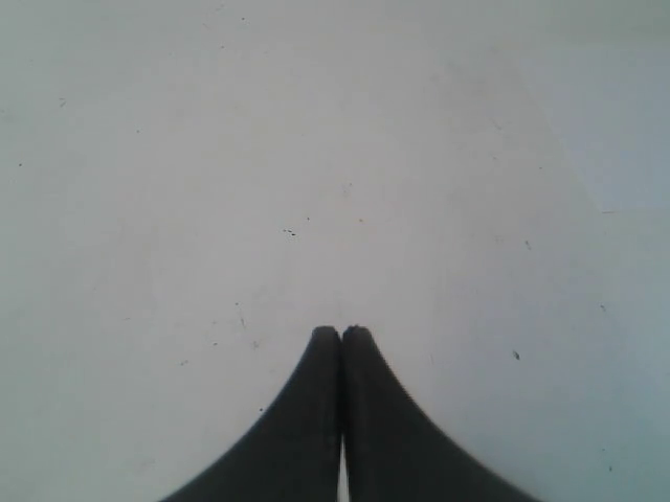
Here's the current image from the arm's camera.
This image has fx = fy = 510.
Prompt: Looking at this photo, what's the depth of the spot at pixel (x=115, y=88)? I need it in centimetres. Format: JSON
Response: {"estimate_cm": 40.9}

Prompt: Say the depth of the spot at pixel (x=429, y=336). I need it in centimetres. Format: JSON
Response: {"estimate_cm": 24.6}

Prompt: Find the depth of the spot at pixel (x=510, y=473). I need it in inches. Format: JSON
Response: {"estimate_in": 7.9}

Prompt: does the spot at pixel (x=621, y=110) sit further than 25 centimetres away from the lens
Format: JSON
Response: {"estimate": true}

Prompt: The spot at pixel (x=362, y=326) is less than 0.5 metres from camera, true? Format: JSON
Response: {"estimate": true}

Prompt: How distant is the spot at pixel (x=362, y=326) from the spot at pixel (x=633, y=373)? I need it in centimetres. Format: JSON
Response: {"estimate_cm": 12.1}

